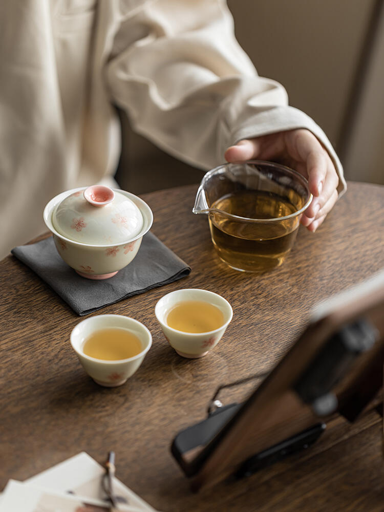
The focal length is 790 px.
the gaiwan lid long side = 8.1 centimetres.
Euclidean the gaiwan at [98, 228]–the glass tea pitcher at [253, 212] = 17.3 centimetres.
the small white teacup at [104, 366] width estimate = 6.1 centimetres.
